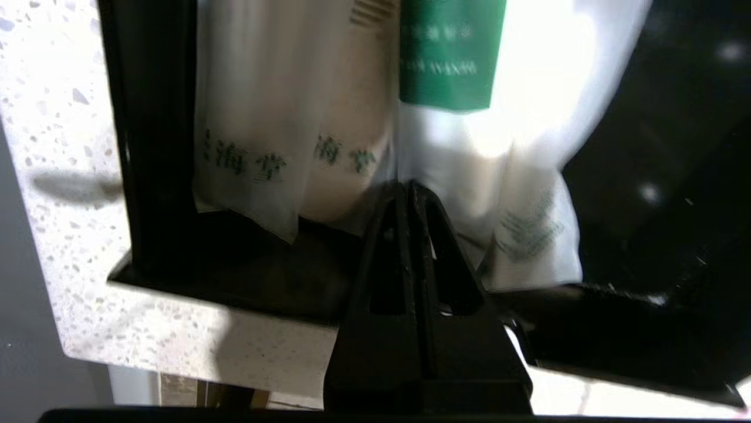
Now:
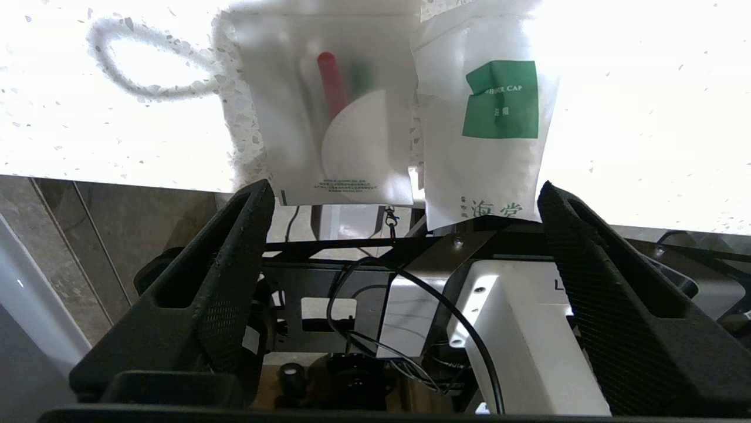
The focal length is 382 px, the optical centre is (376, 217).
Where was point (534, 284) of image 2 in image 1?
out of view
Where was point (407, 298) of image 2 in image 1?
out of view
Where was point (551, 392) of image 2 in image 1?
out of view
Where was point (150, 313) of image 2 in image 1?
on the gripper
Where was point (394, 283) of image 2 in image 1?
out of view
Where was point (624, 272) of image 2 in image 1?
on the gripper
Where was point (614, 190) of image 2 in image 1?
out of view
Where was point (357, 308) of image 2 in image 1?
out of view
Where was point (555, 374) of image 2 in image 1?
out of view
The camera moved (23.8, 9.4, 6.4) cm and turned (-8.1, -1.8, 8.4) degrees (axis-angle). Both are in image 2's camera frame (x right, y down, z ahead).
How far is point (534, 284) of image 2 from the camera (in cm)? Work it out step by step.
Match in image 1: out of view, so can't triangulate
Depth ≈ 33.8 cm
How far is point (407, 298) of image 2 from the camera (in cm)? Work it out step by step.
Match in image 1: out of view, so can't triangulate
Depth ≈ 34.6 cm
